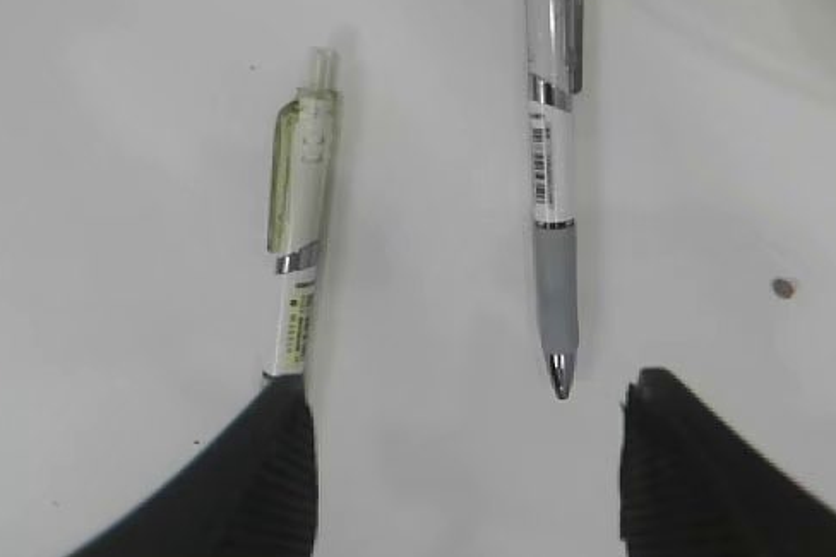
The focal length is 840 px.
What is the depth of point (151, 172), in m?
0.238
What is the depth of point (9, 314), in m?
0.250
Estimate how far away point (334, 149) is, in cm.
23.7
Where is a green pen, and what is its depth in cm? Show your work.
Location: (300, 209)
Endpoints: (270, 212), (328, 217)
Apparent size = sqrt((328 - 270)**2 + (217 - 212)**2) = 58 px
True size ~ 1.7 cm
Depth = focal length * true size / apparent size = 840 * 1.7 / 58 = 24.6 cm
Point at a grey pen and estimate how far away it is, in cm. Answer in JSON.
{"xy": [547, 167], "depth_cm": 22.8}
